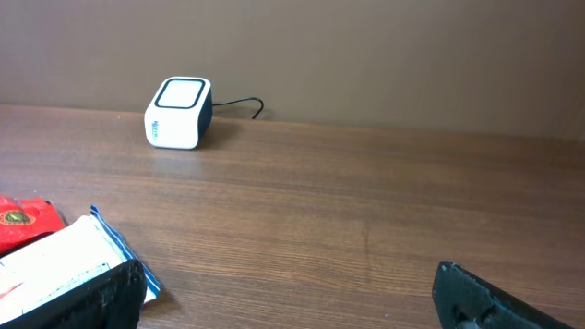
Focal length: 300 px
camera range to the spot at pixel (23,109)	61.2 cm
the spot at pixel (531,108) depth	56.7 cm
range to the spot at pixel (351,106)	59.9 cm
